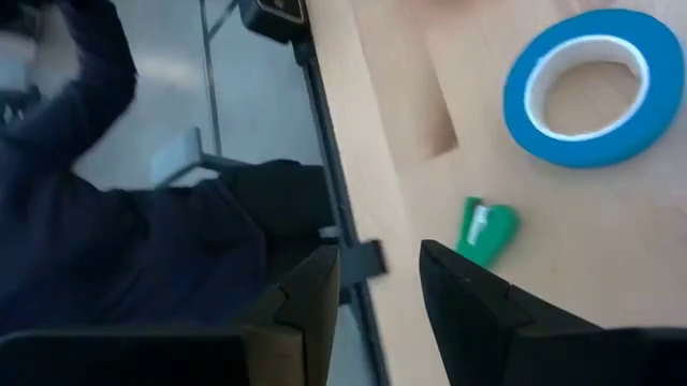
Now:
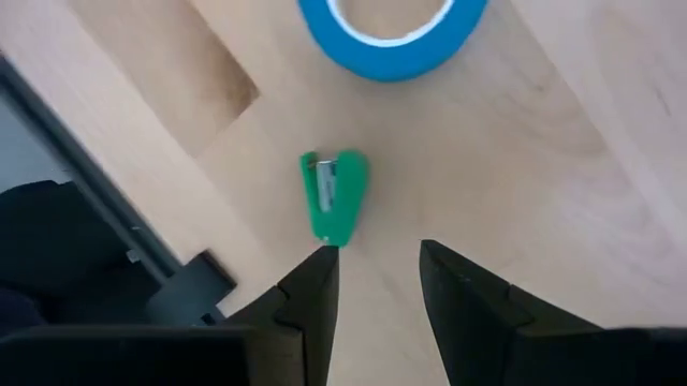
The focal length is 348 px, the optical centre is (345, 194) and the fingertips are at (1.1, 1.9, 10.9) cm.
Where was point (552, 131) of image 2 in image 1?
out of view
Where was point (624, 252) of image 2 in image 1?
out of view
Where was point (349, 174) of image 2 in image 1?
[496, 223]
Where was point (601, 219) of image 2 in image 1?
out of view
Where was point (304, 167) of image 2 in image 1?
[467, 206]
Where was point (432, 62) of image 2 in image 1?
[603, 160]
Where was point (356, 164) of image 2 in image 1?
[505, 218]
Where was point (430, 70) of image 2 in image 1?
[601, 166]
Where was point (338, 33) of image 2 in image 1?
[527, 124]
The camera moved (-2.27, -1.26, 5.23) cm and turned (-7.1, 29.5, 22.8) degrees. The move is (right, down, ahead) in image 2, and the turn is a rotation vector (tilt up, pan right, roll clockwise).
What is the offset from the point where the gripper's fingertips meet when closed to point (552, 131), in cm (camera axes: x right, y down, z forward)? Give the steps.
Same point in image 1: out of view, so can't triangulate
Depth ≈ 13.0 cm
Right of the camera = (x - centre x) × depth / focal length = (552 - 345) × 13.0 / 348 = 7.7 cm
Down from the camera = (y - centre y) × depth / focal length = (131 - 194) × 13.0 / 348 = -2.4 cm
Offset = (right, down, depth) - fingertips = (7.7, -2.4, 13.0) - (1.1, 1.9, 10.9) = (6.6, -4.3, 2.1) cm
Between the fingers? no
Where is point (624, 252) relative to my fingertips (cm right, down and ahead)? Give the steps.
Same point in image 1: out of view, so can't triangulate
Depth ≈ 13.7 cm
Right of the camera = (x - centre x) × depth / focal length = (624 - 345) × 13.7 / 348 = 11.0 cm
Down from the camera = (y - centre y) × depth / focal length = (252 - 194) × 13.7 / 348 = 2.3 cm
Offset = (right, down, depth) - fingertips = (11.0, 2.3, 13.7) - (1.1, 1.9, 10.9) = (9.9, 0.4, 2.8) cm
Between the fingers? no
